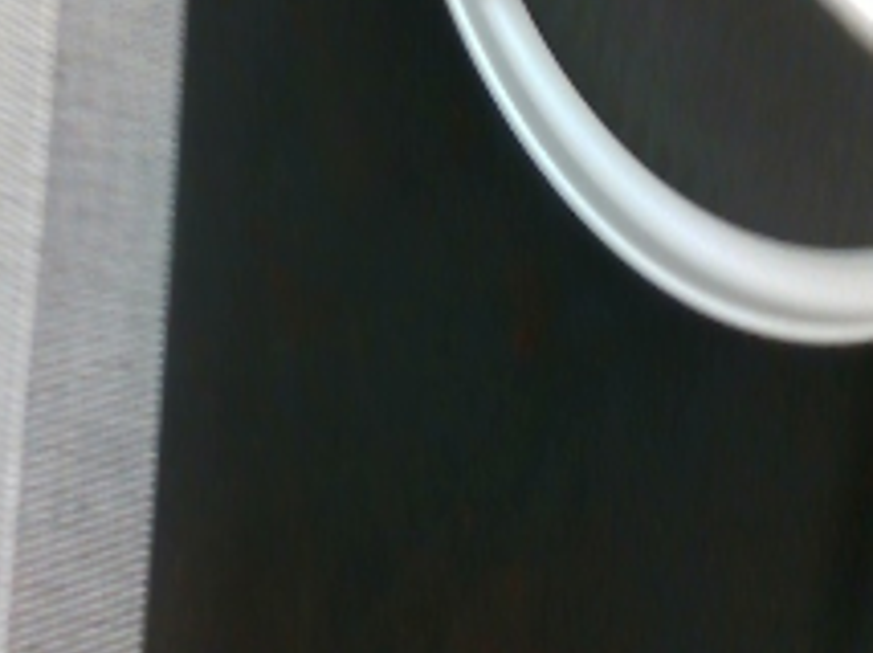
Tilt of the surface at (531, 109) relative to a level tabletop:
63 deg
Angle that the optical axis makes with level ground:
79 deg
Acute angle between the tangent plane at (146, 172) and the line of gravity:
89 deg
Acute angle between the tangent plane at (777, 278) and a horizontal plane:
11 deg
